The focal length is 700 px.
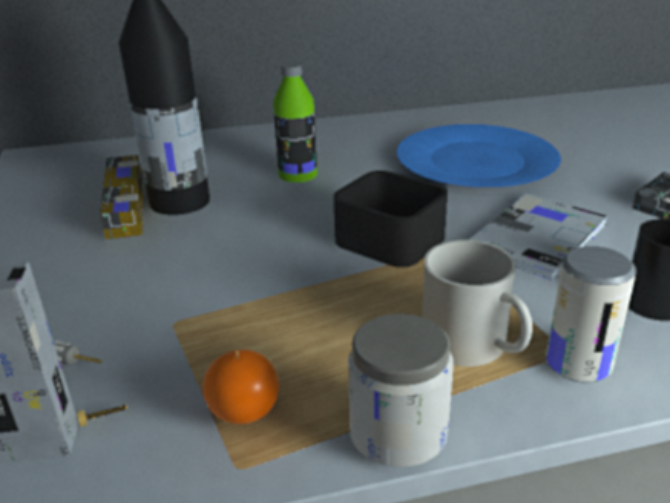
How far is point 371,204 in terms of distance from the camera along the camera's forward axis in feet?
3.223

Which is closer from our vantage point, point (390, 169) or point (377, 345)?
point (377, 345)

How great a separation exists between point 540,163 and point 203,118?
1.976 feet

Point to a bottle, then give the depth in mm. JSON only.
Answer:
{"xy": [163, 103], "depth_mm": 935}

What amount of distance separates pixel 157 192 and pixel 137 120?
103 mm

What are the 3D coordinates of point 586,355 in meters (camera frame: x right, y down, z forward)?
(0.240, 0.099, 0.659)

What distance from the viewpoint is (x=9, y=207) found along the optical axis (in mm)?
1051

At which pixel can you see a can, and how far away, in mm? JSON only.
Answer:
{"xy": [589, 313], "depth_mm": 636}

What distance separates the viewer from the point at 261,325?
2.557ft

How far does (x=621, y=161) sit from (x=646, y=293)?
44.7cm

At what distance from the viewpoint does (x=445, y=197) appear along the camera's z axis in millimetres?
893

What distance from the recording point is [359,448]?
603 millimetres

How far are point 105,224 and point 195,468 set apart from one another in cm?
44.9

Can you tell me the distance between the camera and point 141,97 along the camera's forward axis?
93.3 centimetres

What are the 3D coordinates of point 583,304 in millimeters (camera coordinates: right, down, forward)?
(228, 48, 635)

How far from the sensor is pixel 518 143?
1.193 m

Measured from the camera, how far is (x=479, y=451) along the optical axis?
23.94 inches

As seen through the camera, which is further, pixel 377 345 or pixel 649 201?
pixel 649 201

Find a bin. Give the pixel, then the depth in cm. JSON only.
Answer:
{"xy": [384, 229], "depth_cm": 86.1}
